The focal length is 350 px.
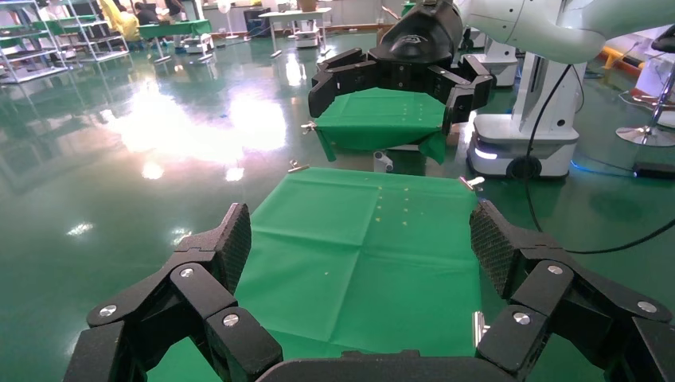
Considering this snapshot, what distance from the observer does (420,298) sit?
699 mm

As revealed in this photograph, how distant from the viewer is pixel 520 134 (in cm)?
215.8

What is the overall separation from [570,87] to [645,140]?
112.3 centimetres

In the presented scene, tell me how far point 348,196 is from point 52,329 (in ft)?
4.696

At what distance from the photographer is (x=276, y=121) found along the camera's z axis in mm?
3385

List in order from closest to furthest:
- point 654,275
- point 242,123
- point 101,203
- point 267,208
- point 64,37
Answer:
point 267,208, point 654,275, point 101,203, point 242,123, point 64,37

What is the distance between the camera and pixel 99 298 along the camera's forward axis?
5.234 feet

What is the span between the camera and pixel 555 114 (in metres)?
2.046

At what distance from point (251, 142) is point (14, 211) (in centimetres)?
162.9

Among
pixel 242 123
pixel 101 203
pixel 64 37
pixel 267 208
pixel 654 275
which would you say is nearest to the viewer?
pixel 267 208

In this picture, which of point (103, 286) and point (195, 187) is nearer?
point (103, 286)

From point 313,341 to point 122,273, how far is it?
152.1 centimetres

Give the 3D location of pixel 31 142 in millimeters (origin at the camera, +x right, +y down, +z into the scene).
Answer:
(-2692, -460, 3009)

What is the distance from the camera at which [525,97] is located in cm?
204.0

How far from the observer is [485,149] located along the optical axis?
222.7 centimetres

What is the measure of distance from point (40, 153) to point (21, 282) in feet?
5.583

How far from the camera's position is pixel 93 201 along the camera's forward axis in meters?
2.245

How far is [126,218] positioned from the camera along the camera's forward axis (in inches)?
82.54

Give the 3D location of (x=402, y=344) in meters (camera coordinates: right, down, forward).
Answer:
(0.114, 0.268, 0.617)

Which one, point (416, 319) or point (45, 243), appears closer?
point (416, 319)

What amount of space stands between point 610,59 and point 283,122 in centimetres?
420.6

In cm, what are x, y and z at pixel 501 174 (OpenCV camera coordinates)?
(106.3, -13.5, 225.4)

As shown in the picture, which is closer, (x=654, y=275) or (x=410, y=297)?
(x=410, y=297)
